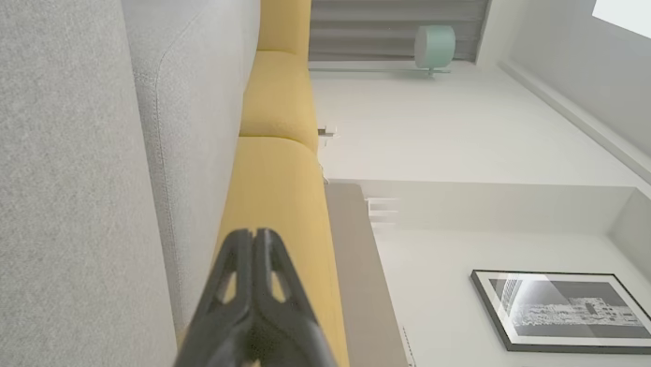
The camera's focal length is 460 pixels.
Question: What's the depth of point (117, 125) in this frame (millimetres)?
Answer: It's roughly 320 millimeters from the lens.

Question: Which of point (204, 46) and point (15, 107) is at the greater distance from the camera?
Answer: Point (204, 46) sits farther back.

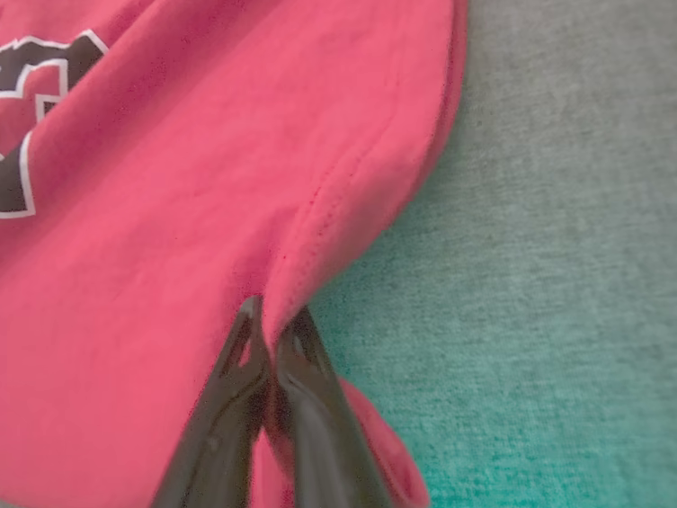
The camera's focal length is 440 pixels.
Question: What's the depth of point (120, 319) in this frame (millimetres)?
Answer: It's roughly 130 millimeters from the lens.

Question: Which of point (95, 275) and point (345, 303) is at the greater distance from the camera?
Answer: Point (95, 275) sits farther back.

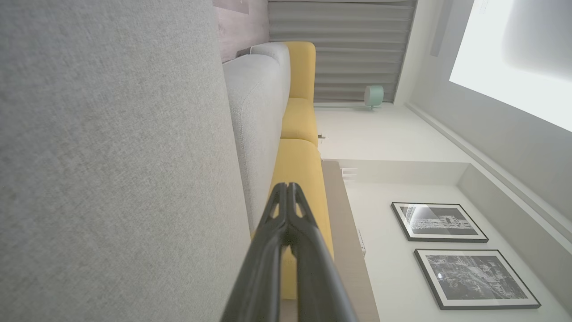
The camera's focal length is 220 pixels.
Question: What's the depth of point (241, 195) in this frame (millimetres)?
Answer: It's roughly 503 millimeters from the lens.

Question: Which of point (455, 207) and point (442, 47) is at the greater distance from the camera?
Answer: Point (442, 47) sits farther back.

